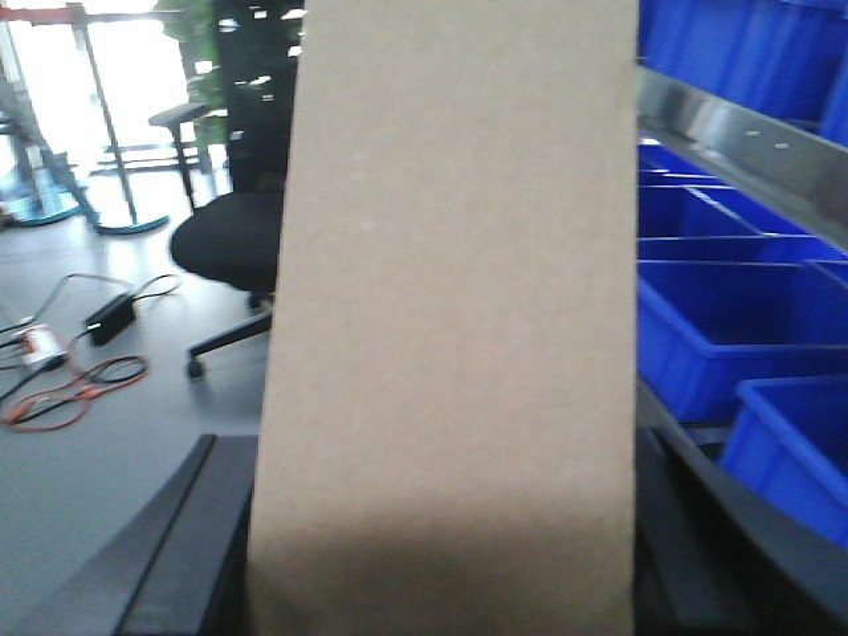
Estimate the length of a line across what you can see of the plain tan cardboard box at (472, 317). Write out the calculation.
Actual size ≈ 4.5 cm
Edge pixels: (276, 316), (634, 319)
Apparent size = √((634 − 276)² + (319 − 316)²) = 358 px
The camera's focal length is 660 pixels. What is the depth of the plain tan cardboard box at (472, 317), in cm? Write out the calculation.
Depth = focal length × actual size / apparent size = 660 × 4.5 / 358 = 8.3 cm
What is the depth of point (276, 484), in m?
0.078
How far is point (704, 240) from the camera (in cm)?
139.8
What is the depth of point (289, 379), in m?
0.080
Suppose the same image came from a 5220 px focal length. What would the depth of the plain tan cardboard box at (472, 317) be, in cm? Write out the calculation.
Depth = focal length × actual size / apparent size = 5220 × 4.5 / 358 = 65.6 cm
